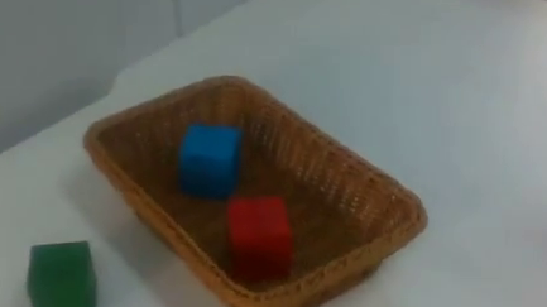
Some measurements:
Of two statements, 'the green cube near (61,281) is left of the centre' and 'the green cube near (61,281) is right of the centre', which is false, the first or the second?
The second
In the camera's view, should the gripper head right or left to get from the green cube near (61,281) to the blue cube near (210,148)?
Right
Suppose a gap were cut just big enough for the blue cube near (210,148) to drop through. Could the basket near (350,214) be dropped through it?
No
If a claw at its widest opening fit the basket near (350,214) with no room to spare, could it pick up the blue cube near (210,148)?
Yes
